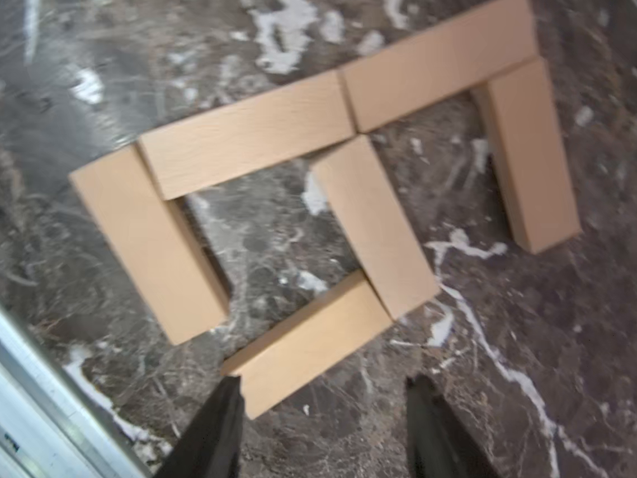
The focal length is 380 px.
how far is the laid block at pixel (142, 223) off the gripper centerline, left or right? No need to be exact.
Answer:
Approximately 8 centimetres to the left.
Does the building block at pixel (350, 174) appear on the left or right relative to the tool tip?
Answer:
It's right for the building block at pixel (350, 174).
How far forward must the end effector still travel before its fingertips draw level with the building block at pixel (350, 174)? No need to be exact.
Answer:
10 centimetres ahead.
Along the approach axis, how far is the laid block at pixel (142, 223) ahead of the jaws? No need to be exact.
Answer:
8 centimetres ahead.
